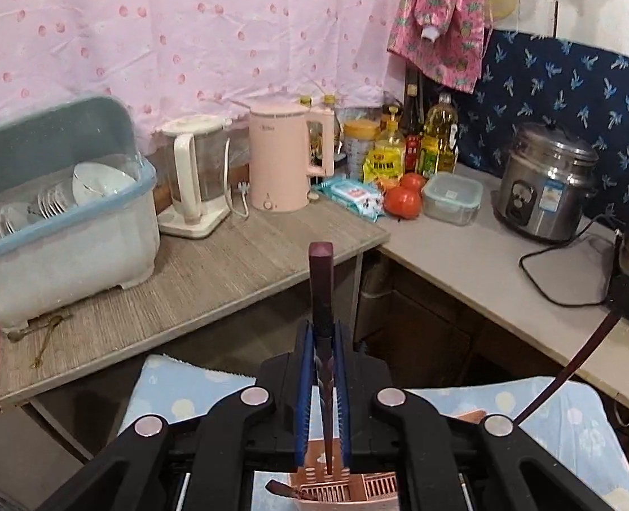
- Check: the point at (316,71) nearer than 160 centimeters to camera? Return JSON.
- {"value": true}
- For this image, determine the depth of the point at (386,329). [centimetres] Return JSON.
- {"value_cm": 103.0}
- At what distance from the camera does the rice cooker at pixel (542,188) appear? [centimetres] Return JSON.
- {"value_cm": 65.8}
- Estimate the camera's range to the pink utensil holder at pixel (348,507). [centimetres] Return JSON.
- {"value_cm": 22.9}
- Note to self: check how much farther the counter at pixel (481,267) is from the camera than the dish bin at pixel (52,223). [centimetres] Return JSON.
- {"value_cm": 28.0}
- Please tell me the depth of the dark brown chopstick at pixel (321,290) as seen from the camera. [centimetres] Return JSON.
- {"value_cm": 11.0}
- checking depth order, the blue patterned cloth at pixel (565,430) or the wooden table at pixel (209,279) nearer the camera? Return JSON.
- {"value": "blue patterned cloth"}
